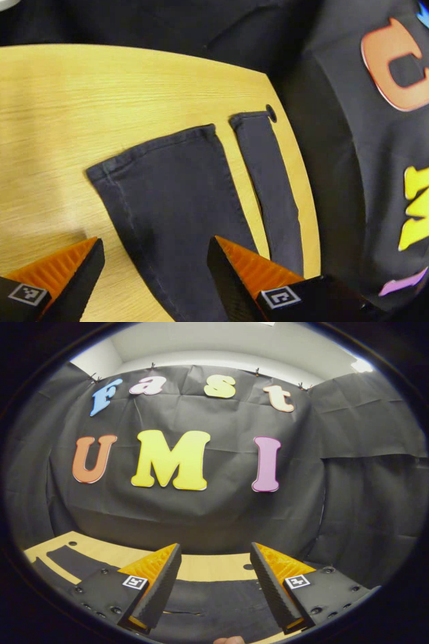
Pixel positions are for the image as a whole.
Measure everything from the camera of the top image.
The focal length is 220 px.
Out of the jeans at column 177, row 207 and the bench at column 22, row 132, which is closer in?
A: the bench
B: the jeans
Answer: A: the bench
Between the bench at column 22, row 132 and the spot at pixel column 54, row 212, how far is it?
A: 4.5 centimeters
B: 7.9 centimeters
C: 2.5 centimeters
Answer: B: 7.9 centimeters
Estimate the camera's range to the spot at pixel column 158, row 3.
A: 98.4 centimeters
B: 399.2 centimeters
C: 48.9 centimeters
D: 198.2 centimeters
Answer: C: 48.9 centimeters
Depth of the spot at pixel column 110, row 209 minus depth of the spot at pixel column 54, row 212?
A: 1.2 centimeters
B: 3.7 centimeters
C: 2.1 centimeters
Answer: B: 3.7 centimeters
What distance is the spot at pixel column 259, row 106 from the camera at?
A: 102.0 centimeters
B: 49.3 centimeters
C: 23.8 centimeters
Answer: B: 49.3 centimeters
